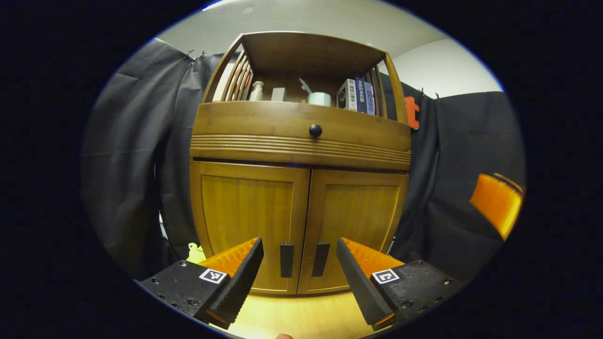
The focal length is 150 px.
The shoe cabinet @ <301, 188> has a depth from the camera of 28.9 cm.
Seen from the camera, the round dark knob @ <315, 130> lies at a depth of 26.4 cm.
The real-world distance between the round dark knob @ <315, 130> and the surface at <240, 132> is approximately 14.3 cm.
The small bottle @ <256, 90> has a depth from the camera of 47.2 cm.
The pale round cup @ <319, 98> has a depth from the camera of 40.9 cm.
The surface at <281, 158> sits 27.5 cm from the camera.
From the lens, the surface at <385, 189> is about 31.1 cm away.
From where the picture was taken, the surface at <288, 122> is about 27.6 cm away.
